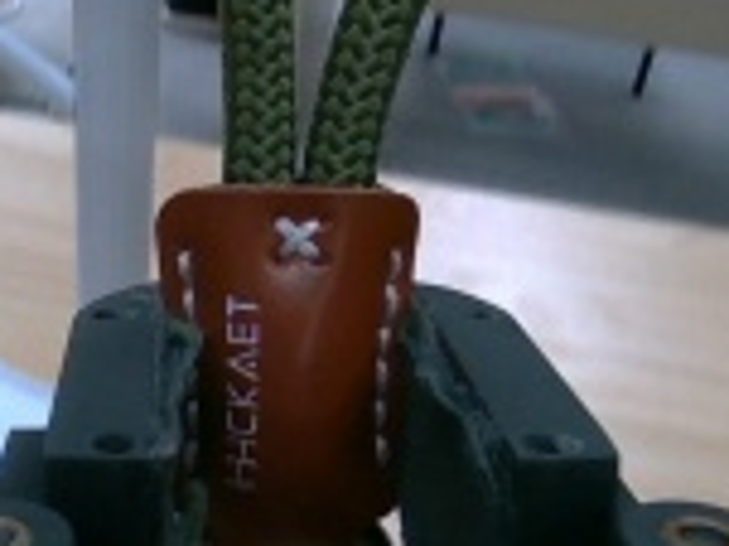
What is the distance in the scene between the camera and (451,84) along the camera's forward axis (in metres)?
2.131

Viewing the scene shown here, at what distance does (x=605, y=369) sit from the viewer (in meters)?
0.419

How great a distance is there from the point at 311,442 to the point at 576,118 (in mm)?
2060

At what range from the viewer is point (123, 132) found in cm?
24.3

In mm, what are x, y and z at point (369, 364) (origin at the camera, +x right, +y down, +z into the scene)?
(0, 8, 94)

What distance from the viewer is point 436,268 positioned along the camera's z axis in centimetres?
45.8

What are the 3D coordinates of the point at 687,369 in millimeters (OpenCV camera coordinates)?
(123, 38, 428)

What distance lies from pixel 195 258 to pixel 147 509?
2.7 cm

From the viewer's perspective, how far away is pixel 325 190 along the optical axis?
3.60 inches

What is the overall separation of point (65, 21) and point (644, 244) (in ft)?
5.821

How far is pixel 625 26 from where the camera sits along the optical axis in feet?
5.104

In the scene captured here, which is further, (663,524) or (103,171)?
(103,171)

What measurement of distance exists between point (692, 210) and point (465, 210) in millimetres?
1463

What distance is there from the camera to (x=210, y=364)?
92mm

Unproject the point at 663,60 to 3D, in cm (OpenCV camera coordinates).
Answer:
(61.9, -44.7, 236.3)

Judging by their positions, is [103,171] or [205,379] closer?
[205,379]

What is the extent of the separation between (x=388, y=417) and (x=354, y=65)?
0.032m

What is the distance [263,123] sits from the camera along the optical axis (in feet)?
0.318

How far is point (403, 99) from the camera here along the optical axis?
6.729 feet

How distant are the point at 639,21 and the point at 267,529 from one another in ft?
5.093
